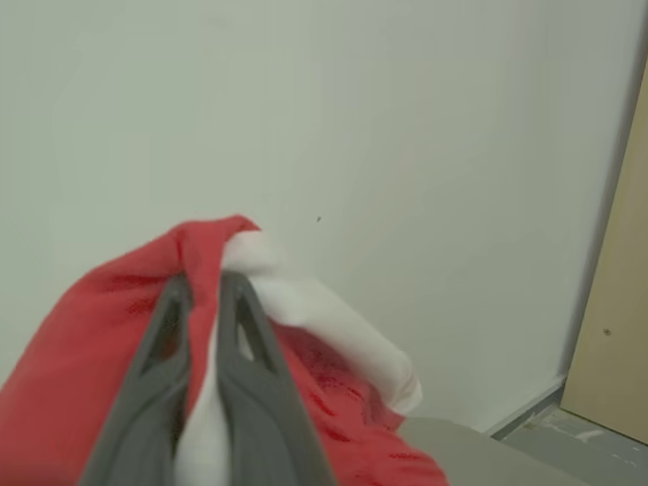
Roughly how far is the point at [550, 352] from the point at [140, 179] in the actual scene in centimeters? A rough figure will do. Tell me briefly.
About 110 cm apart.
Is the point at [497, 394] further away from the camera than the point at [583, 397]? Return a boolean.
False
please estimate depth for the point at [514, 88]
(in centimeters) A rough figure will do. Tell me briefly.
The point at [514, 88] sits about 95 cm away.
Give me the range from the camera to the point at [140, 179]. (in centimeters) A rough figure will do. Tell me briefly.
Close to 47 cm.
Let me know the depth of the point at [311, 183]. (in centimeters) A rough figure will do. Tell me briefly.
It's 64 cm away.
